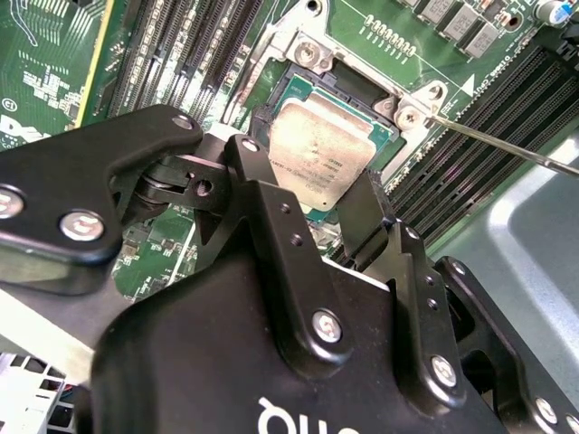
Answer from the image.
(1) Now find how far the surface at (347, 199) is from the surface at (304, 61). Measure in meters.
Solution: About 0.060 m.
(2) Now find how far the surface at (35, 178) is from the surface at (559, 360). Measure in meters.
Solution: About 0.164 m.
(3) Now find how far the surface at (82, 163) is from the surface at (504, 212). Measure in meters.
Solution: About 0.175 m.
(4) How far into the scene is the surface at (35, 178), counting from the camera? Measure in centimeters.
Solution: About 6.5 cm.
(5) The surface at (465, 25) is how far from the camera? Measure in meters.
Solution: About 0.119 m.
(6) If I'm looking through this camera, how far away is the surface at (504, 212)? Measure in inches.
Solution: About 6.7 in.
